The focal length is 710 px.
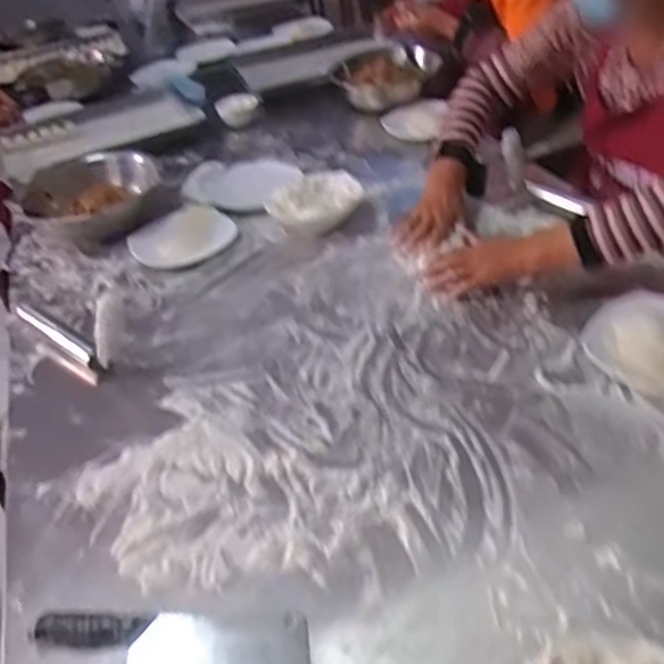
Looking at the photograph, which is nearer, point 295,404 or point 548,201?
point 295,404

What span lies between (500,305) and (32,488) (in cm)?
66.8

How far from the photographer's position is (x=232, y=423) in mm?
897

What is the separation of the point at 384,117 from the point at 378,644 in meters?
1.20

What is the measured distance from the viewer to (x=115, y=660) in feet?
2.21

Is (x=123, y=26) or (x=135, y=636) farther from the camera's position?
(x=123, y=26)

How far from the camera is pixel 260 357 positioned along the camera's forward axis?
0.99 metres

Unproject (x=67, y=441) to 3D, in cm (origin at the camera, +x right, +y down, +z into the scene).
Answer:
(-33.4, 13.9, 89.0)

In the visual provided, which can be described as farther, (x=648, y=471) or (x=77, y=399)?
(x=77, y=399)

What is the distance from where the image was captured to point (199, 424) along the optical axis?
0.90 metres

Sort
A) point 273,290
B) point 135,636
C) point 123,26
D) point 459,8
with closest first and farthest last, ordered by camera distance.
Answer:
point 135,636 < point 273,290 < point 459,8 < point 123,26

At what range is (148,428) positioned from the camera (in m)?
0.91

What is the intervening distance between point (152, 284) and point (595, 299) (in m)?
0.70

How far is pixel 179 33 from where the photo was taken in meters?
2.45

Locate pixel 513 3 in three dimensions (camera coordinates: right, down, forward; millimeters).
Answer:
(385, -697, 1498)

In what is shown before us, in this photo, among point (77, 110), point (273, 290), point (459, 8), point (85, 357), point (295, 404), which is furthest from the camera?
point (77, 110)

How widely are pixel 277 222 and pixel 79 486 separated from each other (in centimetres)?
59.6

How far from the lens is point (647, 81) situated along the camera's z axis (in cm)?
105.9

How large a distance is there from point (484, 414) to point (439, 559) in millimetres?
210

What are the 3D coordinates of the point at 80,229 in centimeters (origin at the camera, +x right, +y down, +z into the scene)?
(-45.2, -18.5, 126.4)

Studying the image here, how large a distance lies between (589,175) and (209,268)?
70.3 cm

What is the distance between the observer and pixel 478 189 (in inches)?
48.68

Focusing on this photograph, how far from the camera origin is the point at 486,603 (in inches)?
26.39
